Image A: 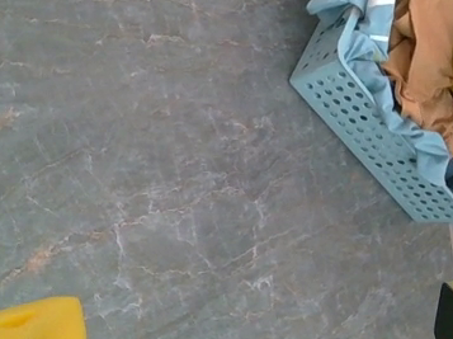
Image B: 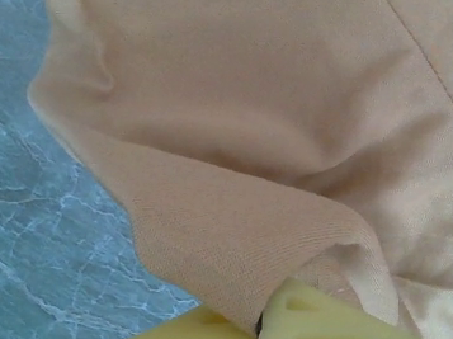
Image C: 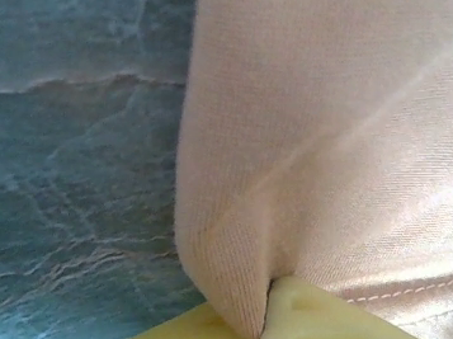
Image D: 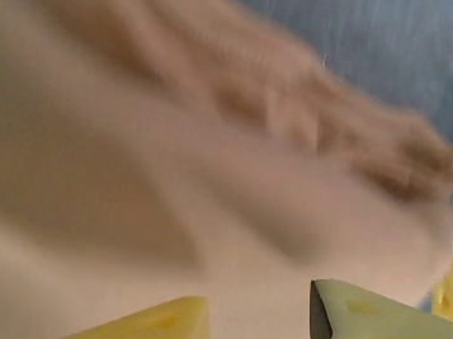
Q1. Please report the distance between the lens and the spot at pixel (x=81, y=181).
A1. ~12.6 centimetres

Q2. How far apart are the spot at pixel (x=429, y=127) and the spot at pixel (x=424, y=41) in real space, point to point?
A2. ~4.4 centimetres

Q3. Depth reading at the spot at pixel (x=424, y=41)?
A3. ~19.2 centimetres

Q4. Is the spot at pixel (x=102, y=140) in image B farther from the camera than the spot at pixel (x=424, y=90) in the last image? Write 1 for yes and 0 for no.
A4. 0

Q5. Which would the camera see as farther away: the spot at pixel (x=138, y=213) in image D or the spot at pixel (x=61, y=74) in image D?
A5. the spot at pixel (x=138, y=213) in image D

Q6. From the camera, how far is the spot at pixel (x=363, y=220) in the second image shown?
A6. ~13.5 centimetres

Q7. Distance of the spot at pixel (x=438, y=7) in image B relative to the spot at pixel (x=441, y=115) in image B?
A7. ~2.9 centimetres

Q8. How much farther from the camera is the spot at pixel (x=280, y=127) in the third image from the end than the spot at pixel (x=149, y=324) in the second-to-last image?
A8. 4.0 centimetres

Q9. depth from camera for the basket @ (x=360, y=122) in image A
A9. ~52.8 centimetres

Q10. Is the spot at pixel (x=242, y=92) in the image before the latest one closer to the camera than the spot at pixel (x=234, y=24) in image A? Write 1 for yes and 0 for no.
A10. 1

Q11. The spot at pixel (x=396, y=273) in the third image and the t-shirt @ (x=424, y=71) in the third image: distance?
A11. ~4.8 centimetres

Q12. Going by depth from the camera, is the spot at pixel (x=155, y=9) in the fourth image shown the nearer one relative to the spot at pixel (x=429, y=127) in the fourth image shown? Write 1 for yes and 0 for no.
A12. 1

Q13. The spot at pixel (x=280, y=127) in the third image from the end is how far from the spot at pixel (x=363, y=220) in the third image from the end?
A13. ~3.4 centimetres

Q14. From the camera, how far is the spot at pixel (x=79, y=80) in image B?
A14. ~13.5 centimetres

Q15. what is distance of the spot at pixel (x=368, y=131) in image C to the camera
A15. ~6.8 centimetres

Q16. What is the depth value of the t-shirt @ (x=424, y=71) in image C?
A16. ~6.4 centimetres

